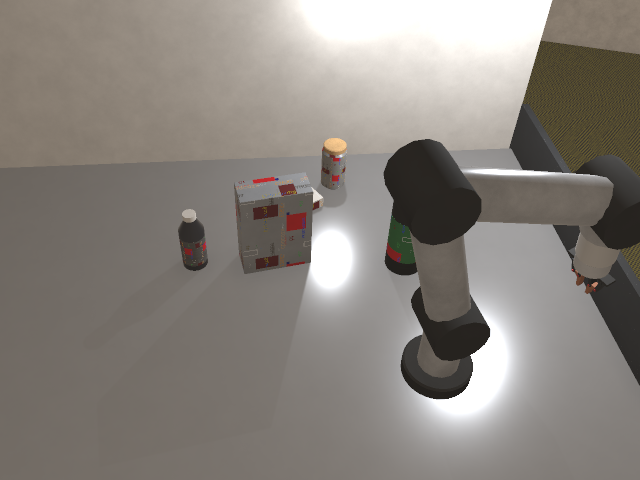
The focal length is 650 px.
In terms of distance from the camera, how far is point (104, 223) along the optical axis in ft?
5.305

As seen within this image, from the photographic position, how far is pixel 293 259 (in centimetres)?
151.9

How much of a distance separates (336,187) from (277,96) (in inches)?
11.67

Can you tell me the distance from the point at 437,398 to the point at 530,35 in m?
1.012

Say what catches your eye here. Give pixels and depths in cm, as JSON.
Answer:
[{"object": "bottle", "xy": [192, 241], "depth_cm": 144.7}, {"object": "jar", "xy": [333, 163], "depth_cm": 167.6}]

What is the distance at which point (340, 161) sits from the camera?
1676 millimetres

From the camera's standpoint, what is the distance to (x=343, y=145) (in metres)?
1.671

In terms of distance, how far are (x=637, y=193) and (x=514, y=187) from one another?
212 millimetres

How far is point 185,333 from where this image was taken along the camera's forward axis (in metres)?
1.380

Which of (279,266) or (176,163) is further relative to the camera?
(176,163)

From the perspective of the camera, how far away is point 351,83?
5.759ft

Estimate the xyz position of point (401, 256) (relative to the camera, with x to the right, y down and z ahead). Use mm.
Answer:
(186, 38, 1483)

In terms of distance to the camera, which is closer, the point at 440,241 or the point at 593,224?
the point at 440,241

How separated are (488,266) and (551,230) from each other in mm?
230

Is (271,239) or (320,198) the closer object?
(271,239)

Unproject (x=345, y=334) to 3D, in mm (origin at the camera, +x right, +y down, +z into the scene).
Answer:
(55, 203, 1393)

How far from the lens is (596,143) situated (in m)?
3.534

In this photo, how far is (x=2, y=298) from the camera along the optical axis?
1432 mm
